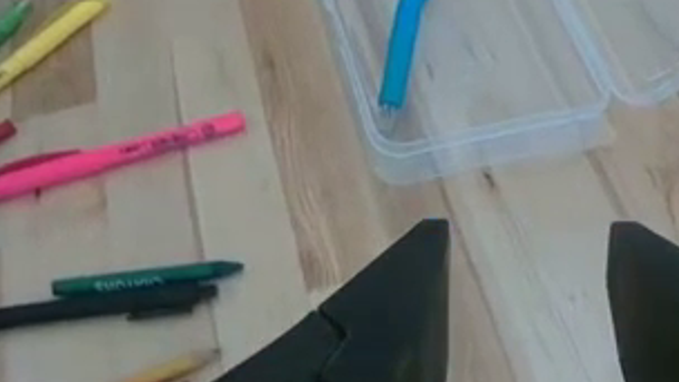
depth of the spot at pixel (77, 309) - 36.6 centimeters
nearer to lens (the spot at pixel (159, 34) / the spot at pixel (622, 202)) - the spot at pixel (622, 202)
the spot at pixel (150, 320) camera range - 36.4 centimeters
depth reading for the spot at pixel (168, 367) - 35.2 centimeters
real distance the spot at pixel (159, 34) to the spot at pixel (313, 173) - 13.7 centimeters
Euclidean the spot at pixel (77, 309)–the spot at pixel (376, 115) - 17.2 centimeters
